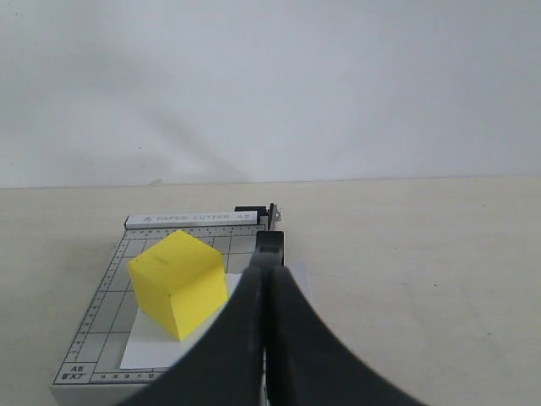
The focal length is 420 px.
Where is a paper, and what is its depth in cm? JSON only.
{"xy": [150, 347], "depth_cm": 37.0}
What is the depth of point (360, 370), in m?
0.070
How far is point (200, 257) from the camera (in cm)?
37.6
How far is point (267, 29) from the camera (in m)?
0.527
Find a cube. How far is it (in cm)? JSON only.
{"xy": [177, 277], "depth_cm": 35.7}
